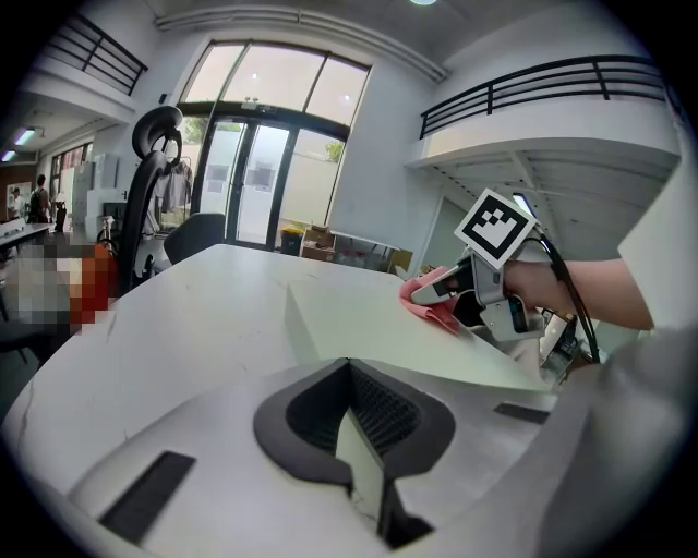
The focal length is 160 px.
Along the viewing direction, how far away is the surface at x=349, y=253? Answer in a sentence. Seen from the camera, the surface at x=349, y=253 lies at a depth of 2.69 metres.
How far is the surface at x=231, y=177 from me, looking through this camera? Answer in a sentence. The distance between the camera and the surface at x=231, y=177 comes out to 2.31 metres.
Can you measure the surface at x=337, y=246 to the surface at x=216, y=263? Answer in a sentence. The distance from the surface at x=337, y=246 to the surface at x=216, y=263 is 2.38 metres.
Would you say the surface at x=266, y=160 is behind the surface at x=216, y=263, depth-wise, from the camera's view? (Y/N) Y.
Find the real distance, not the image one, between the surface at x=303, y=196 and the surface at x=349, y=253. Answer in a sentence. The actual distance between the surface at x=303, y=196 and the surface at x=349, y=253 is close to 1.43 metres.
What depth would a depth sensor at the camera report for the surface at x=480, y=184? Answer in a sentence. The surface at x=480, y=184 has a depth from the camera of 2.65 metres.
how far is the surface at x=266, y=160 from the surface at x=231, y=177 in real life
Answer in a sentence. distance from the surface at x=231, y=177 to the surface at x=266, y=160 is roughly 0.69 metres
